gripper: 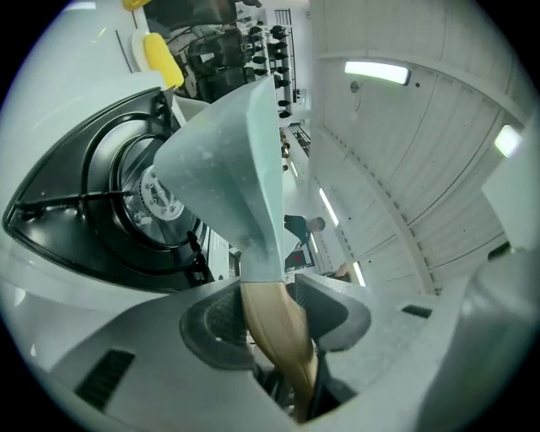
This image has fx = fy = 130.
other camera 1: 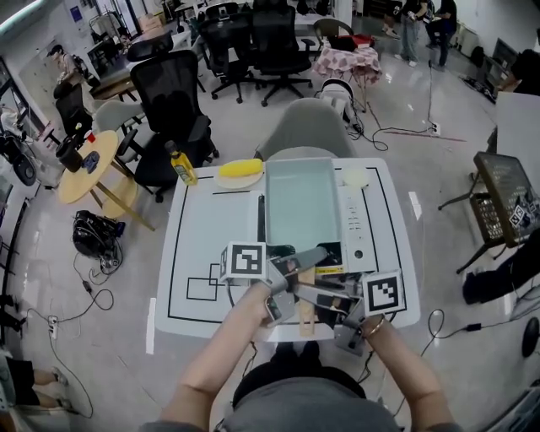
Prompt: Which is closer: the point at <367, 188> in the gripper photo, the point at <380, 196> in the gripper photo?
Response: The point at <380, 196> in the gripper photo, it seems.

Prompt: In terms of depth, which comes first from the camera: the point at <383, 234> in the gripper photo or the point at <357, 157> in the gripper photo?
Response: The closer one is the point at <383, 234> in the gripper photo.

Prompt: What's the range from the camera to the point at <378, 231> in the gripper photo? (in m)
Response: 1.99 metres from the camera.

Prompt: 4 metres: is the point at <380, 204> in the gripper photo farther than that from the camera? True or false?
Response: false

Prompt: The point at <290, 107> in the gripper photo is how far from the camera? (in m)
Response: That's 2.25 metres.

